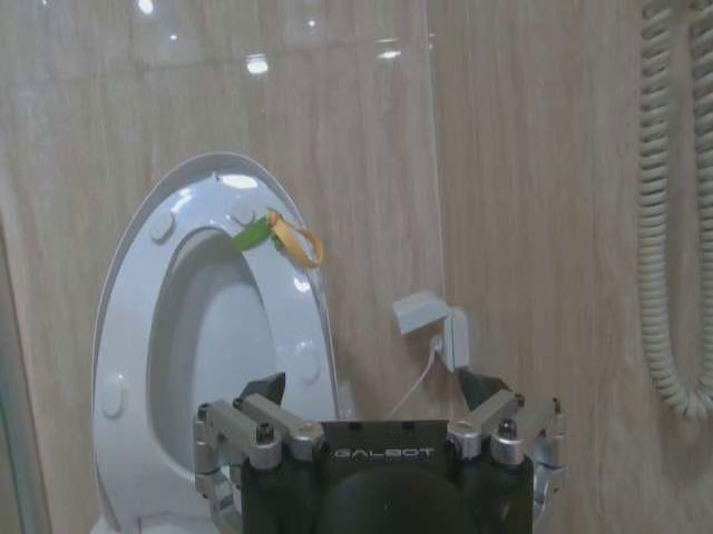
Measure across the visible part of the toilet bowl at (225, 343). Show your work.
True size ~ 36.9 cm
Edges: (94, 343), (330, 343)
Size in pixels = 330 - 94 = 236 px
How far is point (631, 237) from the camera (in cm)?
34.5
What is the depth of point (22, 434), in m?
0.89
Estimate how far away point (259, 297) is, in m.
0.64
